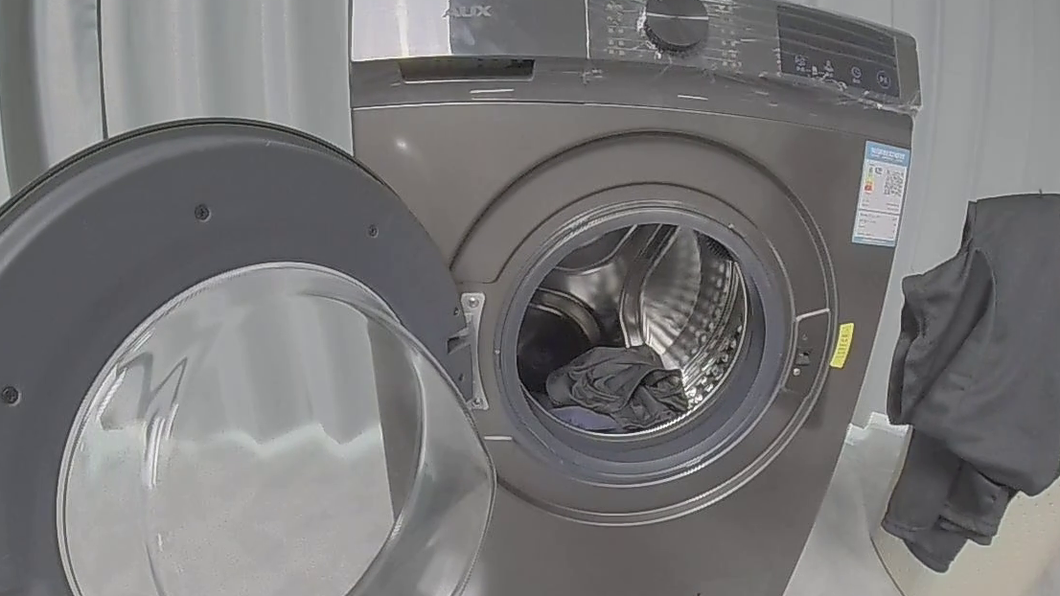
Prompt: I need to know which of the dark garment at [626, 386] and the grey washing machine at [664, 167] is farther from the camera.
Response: dark garment

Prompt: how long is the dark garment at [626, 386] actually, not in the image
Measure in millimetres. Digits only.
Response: 196

